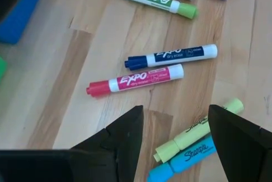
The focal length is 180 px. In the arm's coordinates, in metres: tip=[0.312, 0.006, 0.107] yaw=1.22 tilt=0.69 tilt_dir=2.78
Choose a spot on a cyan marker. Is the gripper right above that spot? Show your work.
Cyan marker: at (181, 159)
Going straight down, the gripper lands at: (169, 130)
Error right in the picture ≈ 0.012 m
Error up in the picture ≈ -0.032 m
Picture right, in the arm's axes = (cos(yaw), sin(yaw)) = (cos(1.22), sin(1.22)) = (0.344, 0.939)
Picture up, in the arm's axes = (-sin(yaw), cos(yaw)) = (-0.939, 0.344)
Move = error right × picture right + error up × picture up = 0.012 × (0.344, 0.939) + (-0.032) × (-0.939, 0.344) = (0.034, 0.000) m
New position = tip + move = (0.312, 0.006) + (0.034, 0.000) = (0.346, 0.006) m
Length of the move = √(0.034² + 0.000²) = 0.034 m
Lined up (within 0.02 m)? 0.034 ≥ 0.02, so no
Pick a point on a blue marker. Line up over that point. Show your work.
Blue marker: at (171, 55)
Going straight down, the gripper lands at: (169, 130)
Error right in the picture ≈ 0.003 m
Error up in the picture ≈ 0.091 m
Picture right, in the arm's axes = (cos(yaw), sin(yaw)) = (cos(1.22), sin(1.22)) = (0.344, 0.939)
Picture up, in the arm's axes = (-sin(yaw), cos(yaw)) = (-0.939, 0.344)
Move = error right × picture right + error up × picture up = 0.003 × (0.344, 0.939) + 0.091 × (-0.939, 0.344) = (-0.084, 0.034) m
New position = tip + move = (0.312, 0.006) + (-0.084, 0.034) = (0.228, 0.040) m
Length of the move = √((-0.084)² + 0.034²) = 0.091 m
Lined up to begin with (within 0.02 m)? 0.091 ≥ 0.02, so no
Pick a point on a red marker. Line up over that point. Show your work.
Red marker: at (136, 80)
Going straight down, the gripper lands at: (169, 130)
Error right in the picture ≈ -0.040 m
Error up in the picture ≈ 0.057 m
Picture right, in the arm's axes = (cos(yaw), sin(yaw)) = (cos(1.22), sin(1.22)) = (0.344, 0.939)
Picture up, in the arm's axes = (-sin(yaw), cos(yaw)) = (-0.939, 0.344)
Move = error right × picture right + error up × picture up = -0.040 × (0.344, 0.939) + 0.057 × (-0.939, 0.344) = (-0.067, -0.018) m
New position = tip + move = (0.312, 0.006) + (-0.067, -0.018) = (0.245, -0.012) m
Length of the move = √((-0.067)² + (-0.018)²) = 0.069 m
Lined up to begin with (within 0.02 m)? 0.069 ≥ 0.02, so no
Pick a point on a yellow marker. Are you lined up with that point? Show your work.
Yellow marker: at (199, 131)
Going straight down, the gripper lands at: (169, 130)
Error right in the picture ≈ 0.033 m
Error up in the picture ≈ -0.003 m
Picture right, in the arm's axes = (cos(yaw), sin(yaw)) = (cos(1.22), sin(1.22)) = (0.344, 0.939)
Picture up, in the arm's axes = (-sin(yaw), cos(yaw)) = (-0.939, 0.344)
Move = error right × picture right + error up × picture up = 0.033 × (0.344, 0.939) + (-0.003) × (-0.939, 0.344) = (0.014, 0.030) m
New position = tip + move = (0.312, 0.006) + (0.014, 0.030) = (0.326, 0.036) m
Length of the move = √(0.014² + 0.030²) = 0.033 m
Lined up (within 0.02 m)? 0.033 ≥ 0.02, so no
